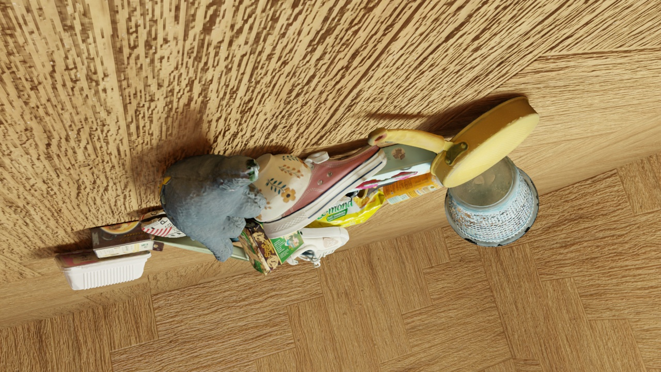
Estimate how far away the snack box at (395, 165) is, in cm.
87.7
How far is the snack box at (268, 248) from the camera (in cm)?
99.8
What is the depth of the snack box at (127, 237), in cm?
94.1
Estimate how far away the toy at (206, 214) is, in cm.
65.8
